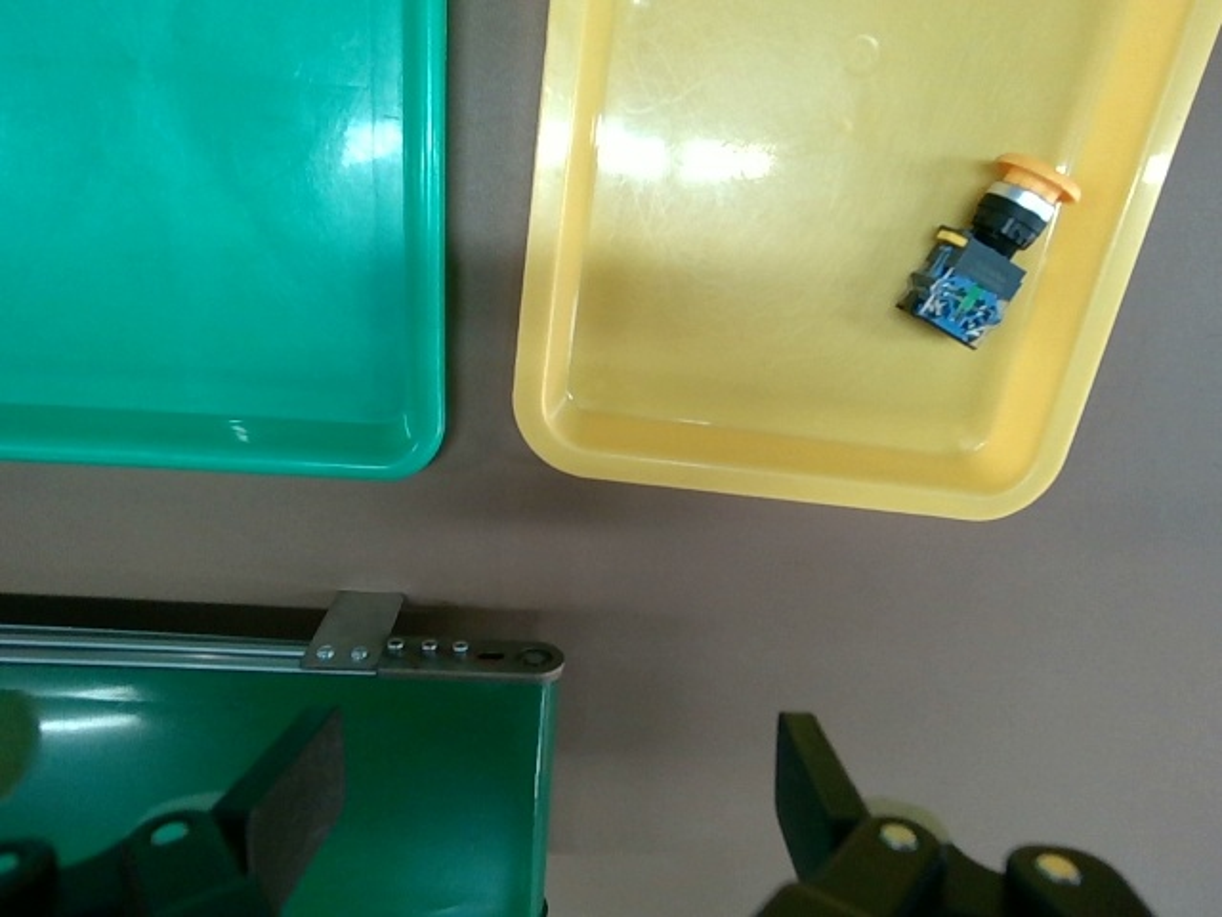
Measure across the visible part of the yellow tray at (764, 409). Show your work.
Physical size ≈ 26.6 cm
Edges: (532, 206), (1134, 264)
Apparent size = √((1134 − 532)² + (264 − 206)²) = 605 px
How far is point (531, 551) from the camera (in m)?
0.385
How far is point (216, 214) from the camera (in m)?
0.322
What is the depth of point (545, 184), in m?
0.302
